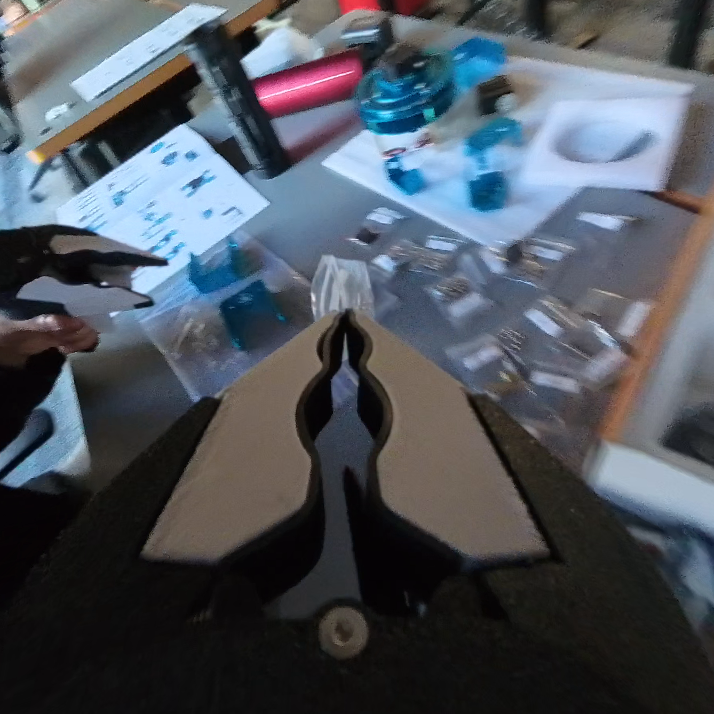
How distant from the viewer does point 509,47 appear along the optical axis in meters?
0.611

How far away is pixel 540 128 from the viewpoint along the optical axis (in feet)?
1.605

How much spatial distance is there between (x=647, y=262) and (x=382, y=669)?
0.409m

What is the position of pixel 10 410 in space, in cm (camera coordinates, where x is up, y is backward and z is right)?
(-5.6, -44.6, -36.5)

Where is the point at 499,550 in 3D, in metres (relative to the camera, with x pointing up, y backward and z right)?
(-0.029, -0.065, 0.021)

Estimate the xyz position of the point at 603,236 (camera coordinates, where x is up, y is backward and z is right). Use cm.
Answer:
(10.8, -38.8, 21.9)

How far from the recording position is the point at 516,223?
1.397ft

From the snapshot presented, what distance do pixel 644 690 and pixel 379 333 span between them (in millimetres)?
86

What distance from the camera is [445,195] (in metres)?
0.481

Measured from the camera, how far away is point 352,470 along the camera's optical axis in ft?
1.121

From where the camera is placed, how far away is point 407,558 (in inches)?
2.73

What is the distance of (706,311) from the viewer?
0.257 metres

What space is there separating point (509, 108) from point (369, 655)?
604mm

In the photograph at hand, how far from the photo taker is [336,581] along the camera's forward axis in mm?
301

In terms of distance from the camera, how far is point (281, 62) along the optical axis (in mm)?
715
